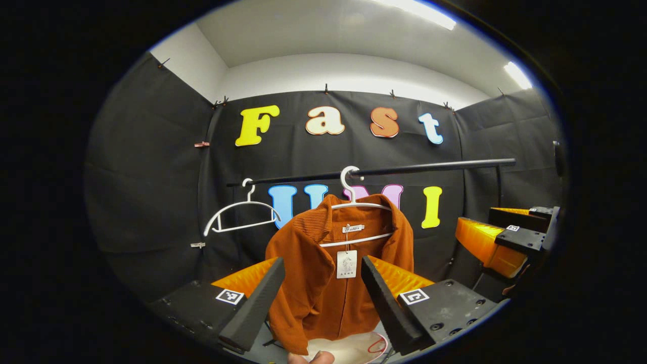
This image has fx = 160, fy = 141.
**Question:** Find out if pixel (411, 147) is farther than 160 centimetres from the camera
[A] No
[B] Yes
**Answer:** [A] No

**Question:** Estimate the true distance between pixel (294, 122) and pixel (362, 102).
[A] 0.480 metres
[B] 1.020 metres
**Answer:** [A] 0.480 metres

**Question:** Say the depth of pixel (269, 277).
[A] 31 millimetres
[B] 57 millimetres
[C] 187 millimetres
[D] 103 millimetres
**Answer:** [D] 103 millimetres

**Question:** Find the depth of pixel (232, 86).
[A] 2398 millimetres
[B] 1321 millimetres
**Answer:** [B] 1321 millimetres

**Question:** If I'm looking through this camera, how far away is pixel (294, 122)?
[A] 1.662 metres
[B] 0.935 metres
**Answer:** [B] 0.935 metres

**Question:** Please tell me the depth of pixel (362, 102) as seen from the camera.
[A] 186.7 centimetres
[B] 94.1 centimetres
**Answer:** [B] 94.1 centimetres

